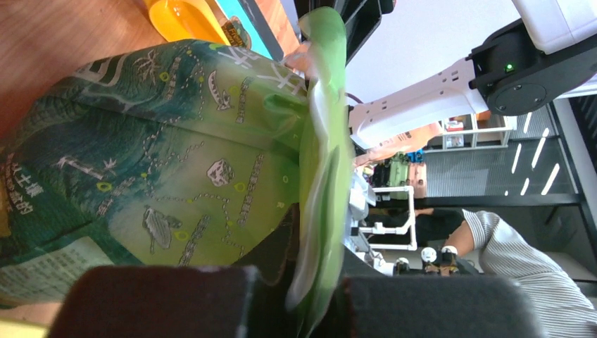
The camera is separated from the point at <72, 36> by 25.0 centimeters.
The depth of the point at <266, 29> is 45.0 centimeters.
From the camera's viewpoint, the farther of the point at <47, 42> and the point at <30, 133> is the point at <47, 42>.
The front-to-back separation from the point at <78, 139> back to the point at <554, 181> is 289.3 centimeters.
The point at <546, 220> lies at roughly 303.5 centimeters from the camera.
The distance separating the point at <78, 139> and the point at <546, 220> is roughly 388.8 centimeters.
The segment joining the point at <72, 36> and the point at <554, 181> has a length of 392.6 centimeters.
